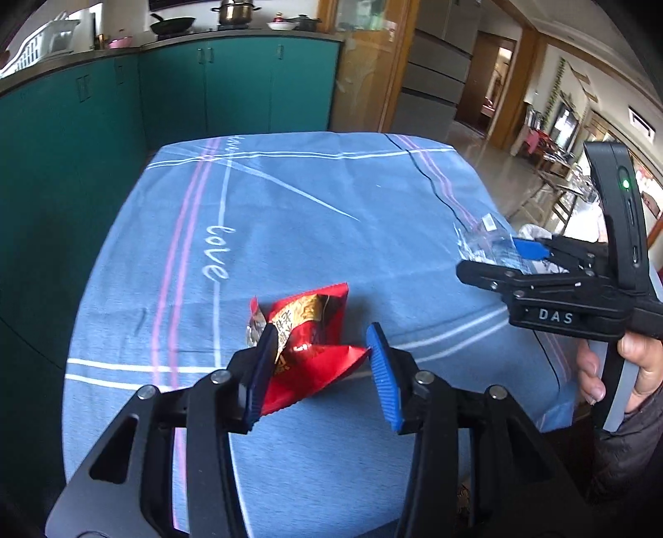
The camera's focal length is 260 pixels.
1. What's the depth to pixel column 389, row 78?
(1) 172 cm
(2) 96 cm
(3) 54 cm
(2) 96 cm
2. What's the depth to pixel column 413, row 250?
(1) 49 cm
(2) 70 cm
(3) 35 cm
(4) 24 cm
(4) 24 cm
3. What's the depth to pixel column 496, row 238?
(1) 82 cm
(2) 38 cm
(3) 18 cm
(3) 18 cm
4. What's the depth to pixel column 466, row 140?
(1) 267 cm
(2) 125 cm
(1) 267 cm
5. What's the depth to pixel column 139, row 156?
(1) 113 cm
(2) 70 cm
(1) 113 cm
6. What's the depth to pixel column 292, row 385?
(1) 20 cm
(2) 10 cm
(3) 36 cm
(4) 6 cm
(2) 10 cm
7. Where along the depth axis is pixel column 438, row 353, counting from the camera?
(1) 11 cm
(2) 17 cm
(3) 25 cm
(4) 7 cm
(2) 17 cm
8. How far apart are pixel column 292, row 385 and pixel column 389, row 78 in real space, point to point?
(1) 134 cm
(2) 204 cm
(1) 134 cm
